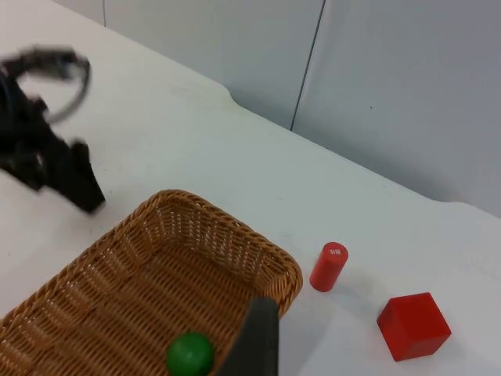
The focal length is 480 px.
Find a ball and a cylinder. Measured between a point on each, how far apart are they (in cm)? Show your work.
Ball: at (190, 355), depth: about 43.4 cm
Cylinder: at (329, 266), depth: about 53.0 cm
Gap in the image plane: about 15.7 cm
Depth gap = 53.0 - 43.4 = 9.6 cm
Distance = sqrt(gap in the image plane^2 + depth gap^2) = sqrt(15.7^2 + 9.6^2) = 18.4 cm
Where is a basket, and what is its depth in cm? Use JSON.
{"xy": [195, 206], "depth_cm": 54.0}
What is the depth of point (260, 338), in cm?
9.5
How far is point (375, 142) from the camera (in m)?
0.75
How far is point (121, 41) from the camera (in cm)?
88.4
